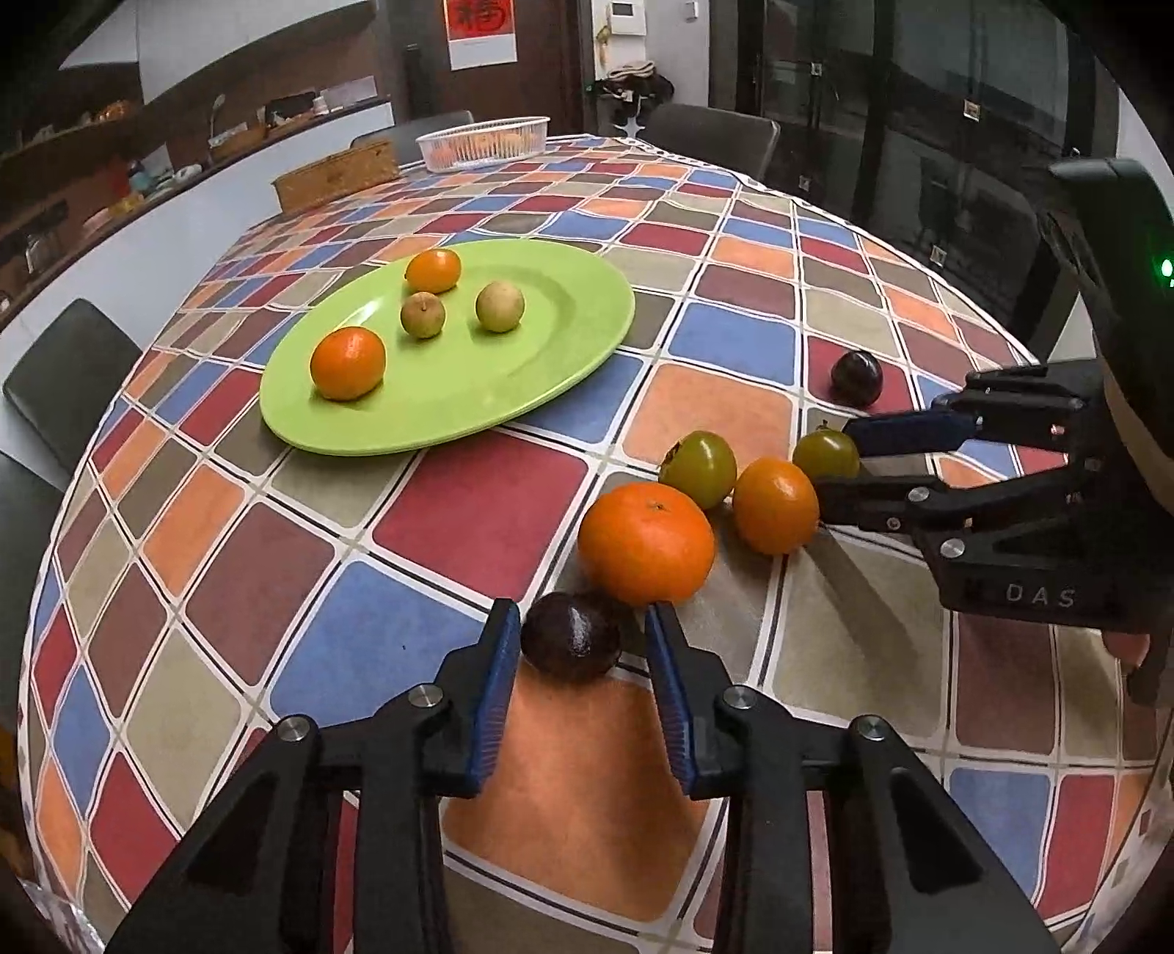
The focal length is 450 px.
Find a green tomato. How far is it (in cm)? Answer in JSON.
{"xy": [698, 465], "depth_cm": 14.7}
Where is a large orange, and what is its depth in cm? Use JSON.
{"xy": [646, 541], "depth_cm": 11.8}
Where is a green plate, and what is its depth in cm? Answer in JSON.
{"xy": [458, 382], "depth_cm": 20.8}
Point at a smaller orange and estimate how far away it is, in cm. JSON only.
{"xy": [348, 362], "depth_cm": 18.6}
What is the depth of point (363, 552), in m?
0.158
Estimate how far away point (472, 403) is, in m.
0.183
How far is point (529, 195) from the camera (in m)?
0.446
